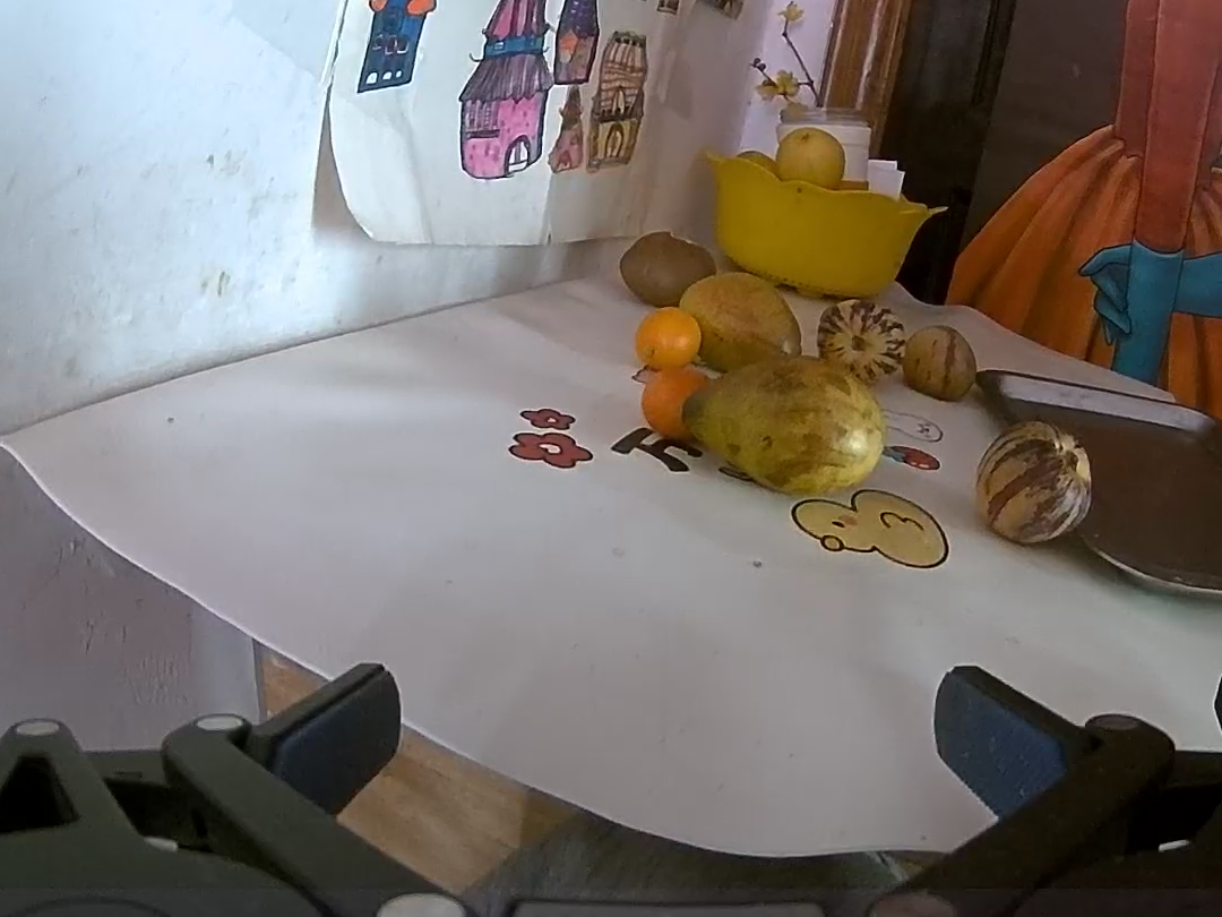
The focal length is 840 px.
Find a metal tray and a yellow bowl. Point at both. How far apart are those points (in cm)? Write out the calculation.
Metal tray: pixel (1190, 508), depth ≈ 40.7 cm
Yellow bowl: pixel (826, 243), depth ≈ 66.6 cm
Gap in the image plane ≈ 26.5 cm
Depth gap = 66.6 - 40.7 = 25.9 cm
Straight-line distance = √(gap in the image plane² + depth gap²) = √(26.5² + 25.9²) = 37.1 cm
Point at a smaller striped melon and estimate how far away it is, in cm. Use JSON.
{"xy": [1033, 483], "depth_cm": 30.8}
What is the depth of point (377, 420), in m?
0.306
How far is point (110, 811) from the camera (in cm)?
6.5
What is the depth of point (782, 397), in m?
0.302
